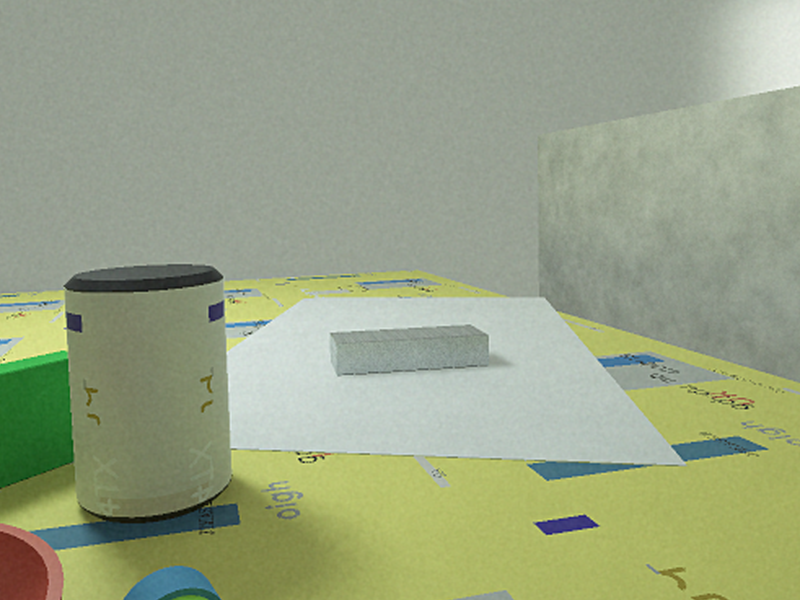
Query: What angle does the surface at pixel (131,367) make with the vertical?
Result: 0 degrees
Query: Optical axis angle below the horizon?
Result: 9 degrees
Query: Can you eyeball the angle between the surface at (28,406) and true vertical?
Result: 0 degrees
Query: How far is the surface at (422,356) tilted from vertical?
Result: 0 degrees
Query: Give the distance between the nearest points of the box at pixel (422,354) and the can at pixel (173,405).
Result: 181 millimeters
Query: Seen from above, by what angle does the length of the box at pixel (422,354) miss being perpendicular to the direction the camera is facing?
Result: 13 degrees
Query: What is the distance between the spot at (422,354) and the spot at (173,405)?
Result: 281 millimeters
